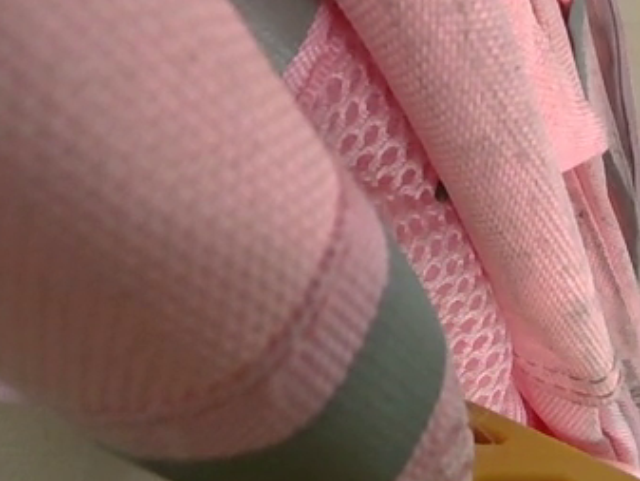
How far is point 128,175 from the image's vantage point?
0.044m

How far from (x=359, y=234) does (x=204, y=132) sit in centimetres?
1.3

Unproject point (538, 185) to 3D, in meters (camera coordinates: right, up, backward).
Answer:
(0.027, 0.007, -0.091)

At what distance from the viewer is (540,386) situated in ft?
0.362

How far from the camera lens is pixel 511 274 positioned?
9.7cm

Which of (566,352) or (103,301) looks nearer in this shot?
(103,301)

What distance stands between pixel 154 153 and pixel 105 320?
0.011 m

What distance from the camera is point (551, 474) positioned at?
72 mm

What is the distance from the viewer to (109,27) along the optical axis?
0.043 meters

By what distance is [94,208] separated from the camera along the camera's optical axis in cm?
4.4

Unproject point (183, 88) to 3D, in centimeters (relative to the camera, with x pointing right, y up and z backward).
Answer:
(-0.8, 0.9, -4.5)

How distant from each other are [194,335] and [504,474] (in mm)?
40

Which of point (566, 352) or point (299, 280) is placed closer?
point (299, 280)

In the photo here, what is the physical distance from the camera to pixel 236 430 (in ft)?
0.171

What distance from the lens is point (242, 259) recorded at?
4.8cm

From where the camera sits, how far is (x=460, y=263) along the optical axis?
99 mm

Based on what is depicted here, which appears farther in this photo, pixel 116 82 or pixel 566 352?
pixel 566 352

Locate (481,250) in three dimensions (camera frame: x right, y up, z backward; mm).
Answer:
(21, -1, -97)
